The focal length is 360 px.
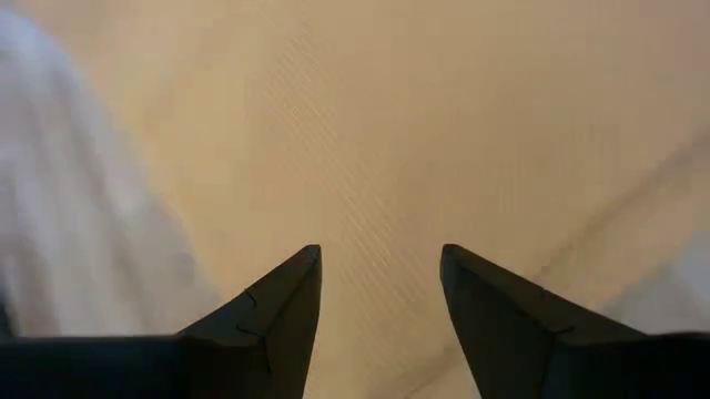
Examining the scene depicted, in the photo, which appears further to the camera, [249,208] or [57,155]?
[57,155]

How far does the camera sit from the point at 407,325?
15.2 centimetres

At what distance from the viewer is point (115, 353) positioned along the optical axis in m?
0.034

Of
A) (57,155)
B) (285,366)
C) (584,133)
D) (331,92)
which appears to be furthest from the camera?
(57,155)

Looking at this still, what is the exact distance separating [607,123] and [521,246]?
53mm

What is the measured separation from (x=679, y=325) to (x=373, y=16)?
0.167 meters

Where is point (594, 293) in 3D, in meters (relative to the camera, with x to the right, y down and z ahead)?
(0.085, 0.032, 0.126)

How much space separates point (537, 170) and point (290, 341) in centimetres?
11.2

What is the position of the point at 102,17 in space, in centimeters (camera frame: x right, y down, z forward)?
(-17.7, -13.0, 25.3)

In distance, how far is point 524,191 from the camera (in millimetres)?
137

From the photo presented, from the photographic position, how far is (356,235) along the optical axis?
0.164 m

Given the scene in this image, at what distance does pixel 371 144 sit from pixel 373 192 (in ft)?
0.071

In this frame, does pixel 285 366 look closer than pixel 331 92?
Yes

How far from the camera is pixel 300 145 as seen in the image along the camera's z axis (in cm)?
17.9

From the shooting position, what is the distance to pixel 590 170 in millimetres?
128

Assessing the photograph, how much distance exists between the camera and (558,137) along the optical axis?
0.133m

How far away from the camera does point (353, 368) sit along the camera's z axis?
161mm

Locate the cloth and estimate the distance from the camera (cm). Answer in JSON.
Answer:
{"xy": [377, 166], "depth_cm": 16.2}
